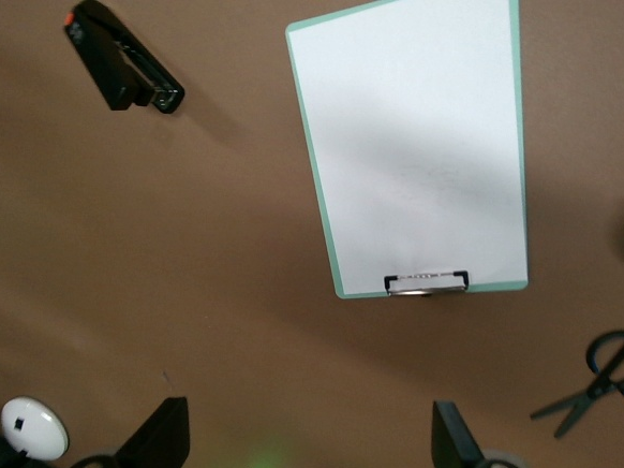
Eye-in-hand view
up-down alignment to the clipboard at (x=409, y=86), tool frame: up: 20.3 centimeters
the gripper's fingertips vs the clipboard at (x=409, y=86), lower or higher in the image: lower
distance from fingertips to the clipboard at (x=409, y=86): 35.2 centimeters
